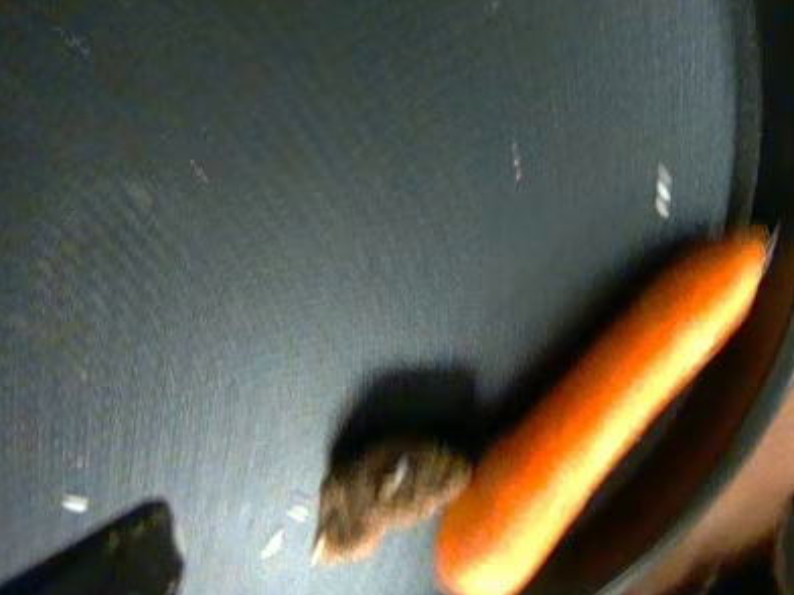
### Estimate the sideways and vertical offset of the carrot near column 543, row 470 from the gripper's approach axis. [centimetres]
right 1.8 centimetres, down 5.2 centimetres

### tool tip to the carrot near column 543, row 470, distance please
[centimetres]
roughly 9.2 centimetres

